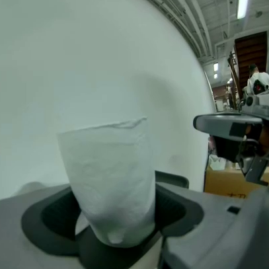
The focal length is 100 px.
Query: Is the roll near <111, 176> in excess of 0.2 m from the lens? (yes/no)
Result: No
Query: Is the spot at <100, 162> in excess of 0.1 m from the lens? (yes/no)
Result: No
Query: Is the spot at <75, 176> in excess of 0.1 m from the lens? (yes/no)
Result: No
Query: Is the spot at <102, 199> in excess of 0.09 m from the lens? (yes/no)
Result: No
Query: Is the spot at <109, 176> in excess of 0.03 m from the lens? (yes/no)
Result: Yes
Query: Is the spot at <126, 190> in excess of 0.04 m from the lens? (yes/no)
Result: Yes
